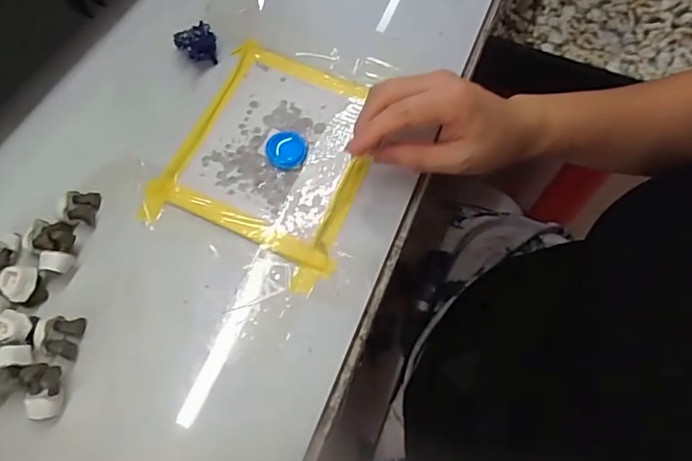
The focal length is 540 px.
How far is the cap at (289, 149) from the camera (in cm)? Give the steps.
Edge pixels: (264, 151), (307, 151)
Actual size ≈ 3.2 cm
Size in the image = 307 − 264 = 43 px
Distance = focal length × actual size ÷ size in the image = 540 × 3.2 ÷ 43 = 40.2 cm
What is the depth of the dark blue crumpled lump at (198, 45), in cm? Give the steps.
Edge pixels: (173, 42), (216, 42)
Actual size ≈ 3.5 cm
Size in the image = 216 − 173 = 43 px
Distance = focal length × actual size ÷ size in the image = 540 × 3.5 ÷ 43 = 44.0 cm
